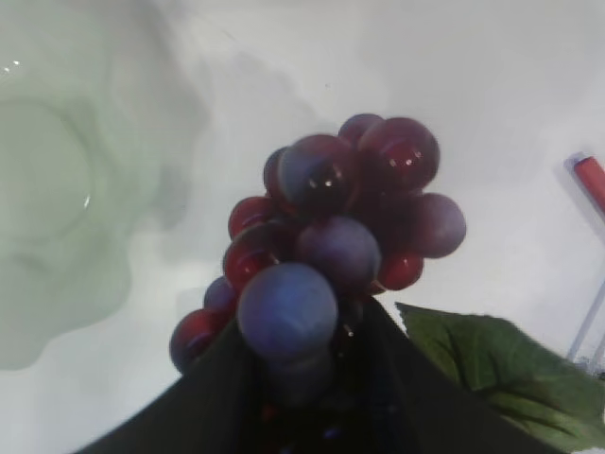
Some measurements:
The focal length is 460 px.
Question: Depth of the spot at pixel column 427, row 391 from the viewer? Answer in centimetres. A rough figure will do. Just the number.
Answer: 8

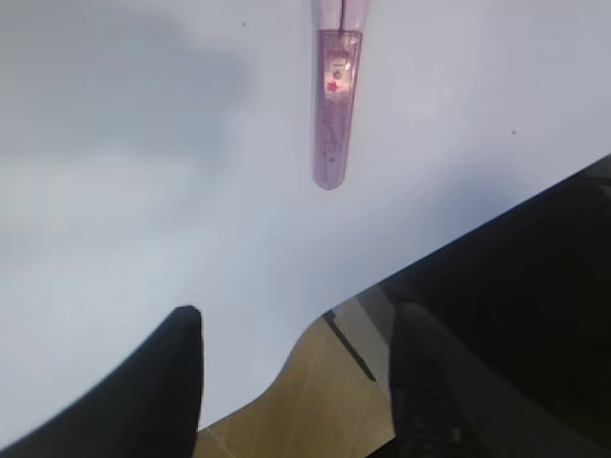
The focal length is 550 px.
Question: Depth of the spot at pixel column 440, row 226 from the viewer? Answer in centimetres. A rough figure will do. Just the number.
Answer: 27

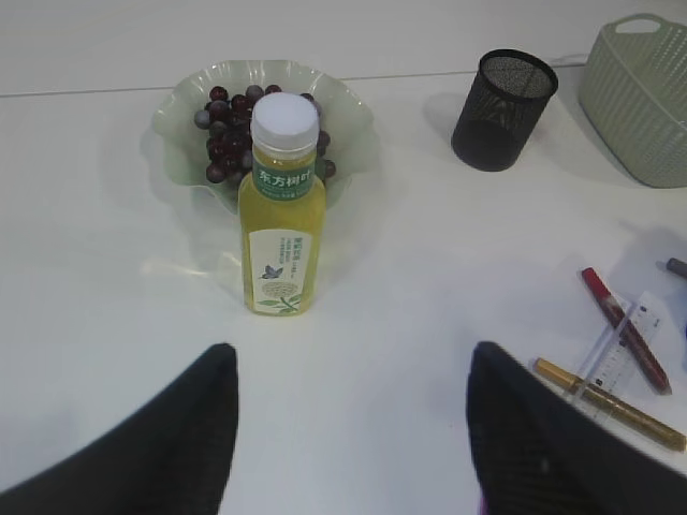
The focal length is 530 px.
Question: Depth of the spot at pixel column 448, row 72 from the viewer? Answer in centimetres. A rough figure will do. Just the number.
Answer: 71

